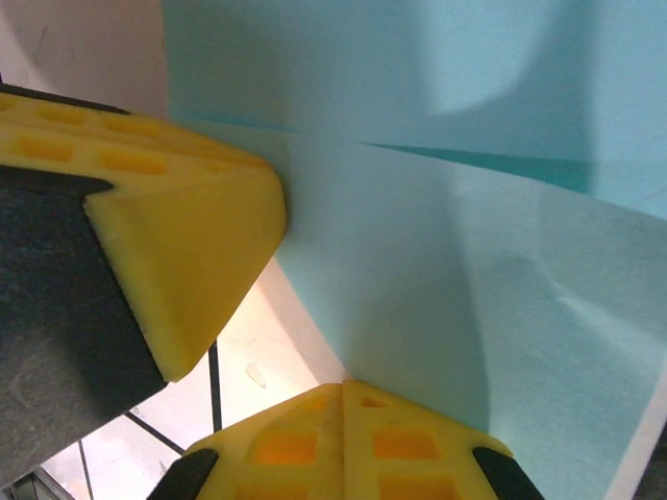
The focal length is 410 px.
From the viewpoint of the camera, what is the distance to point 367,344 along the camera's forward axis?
87mm

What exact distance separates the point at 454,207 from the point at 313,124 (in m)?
0.03

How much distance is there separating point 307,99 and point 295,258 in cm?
3.3

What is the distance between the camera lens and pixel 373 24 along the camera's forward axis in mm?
68

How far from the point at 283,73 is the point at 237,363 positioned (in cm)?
7.5

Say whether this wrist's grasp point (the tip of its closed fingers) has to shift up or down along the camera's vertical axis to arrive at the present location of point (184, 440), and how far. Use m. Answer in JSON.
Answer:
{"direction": "down", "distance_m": 0.030}

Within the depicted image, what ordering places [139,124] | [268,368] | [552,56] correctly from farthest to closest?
[268,368] → [139,124] → [552,56]

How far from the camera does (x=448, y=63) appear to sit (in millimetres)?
63

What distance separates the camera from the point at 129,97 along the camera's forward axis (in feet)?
0.35

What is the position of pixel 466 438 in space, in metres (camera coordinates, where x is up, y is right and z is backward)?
(-0.030, 0.022, -0.066)

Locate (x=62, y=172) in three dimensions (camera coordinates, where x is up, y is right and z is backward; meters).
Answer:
(0.011, -0.036, -0.054)

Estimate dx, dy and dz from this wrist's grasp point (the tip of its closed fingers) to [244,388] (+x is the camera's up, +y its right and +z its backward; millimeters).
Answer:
(-3, -27, -21)

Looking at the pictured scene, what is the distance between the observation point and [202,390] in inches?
4.96

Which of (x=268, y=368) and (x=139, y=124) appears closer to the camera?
(x=139, y=124)

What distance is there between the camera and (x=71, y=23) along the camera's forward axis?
0.362ft

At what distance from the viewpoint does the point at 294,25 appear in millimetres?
75

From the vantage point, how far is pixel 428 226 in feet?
0.24

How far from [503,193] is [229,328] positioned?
3.04 inches

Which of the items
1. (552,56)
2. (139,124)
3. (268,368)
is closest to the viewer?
(552,56)

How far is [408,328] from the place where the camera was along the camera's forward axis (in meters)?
0.08

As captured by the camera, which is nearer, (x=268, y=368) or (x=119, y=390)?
(x=119, y=390)

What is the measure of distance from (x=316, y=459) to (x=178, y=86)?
0.09 metres

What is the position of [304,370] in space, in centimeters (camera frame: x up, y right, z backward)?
(-2.8, -0.7, -10.0)

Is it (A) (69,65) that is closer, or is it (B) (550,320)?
(B) (550,320)

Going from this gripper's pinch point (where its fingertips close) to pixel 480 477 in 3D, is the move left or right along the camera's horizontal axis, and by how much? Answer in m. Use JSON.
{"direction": "right", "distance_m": 0.018}

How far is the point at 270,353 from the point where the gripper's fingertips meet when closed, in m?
0.02

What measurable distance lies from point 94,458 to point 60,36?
0.18m
